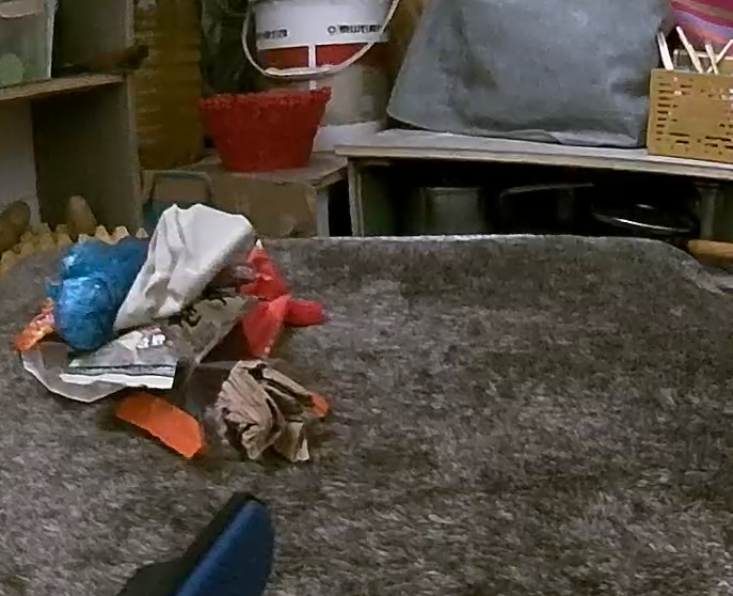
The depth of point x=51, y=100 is 1073 millimeters.
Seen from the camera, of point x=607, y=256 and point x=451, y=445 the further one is point x=607, y=256.
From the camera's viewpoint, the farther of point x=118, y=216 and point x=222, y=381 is point x=118, y=216.
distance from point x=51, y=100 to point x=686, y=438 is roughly 1158 millimeters
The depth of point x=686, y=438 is 308 millimeters.
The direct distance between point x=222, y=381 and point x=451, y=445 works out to 133 millimeters.
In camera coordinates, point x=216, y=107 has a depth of 1040 millimeters.
